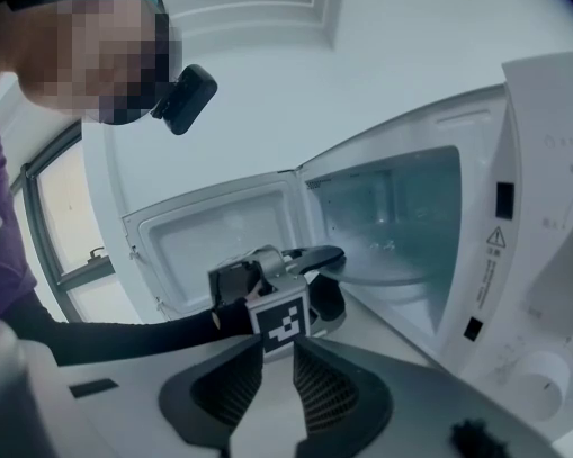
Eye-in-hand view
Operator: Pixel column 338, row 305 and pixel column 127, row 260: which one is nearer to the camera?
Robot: I'd say pixel column 338, row 305.
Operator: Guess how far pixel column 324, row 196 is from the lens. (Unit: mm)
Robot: 364 mm, roughly.
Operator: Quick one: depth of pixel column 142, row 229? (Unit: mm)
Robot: It's about 234 mm away.
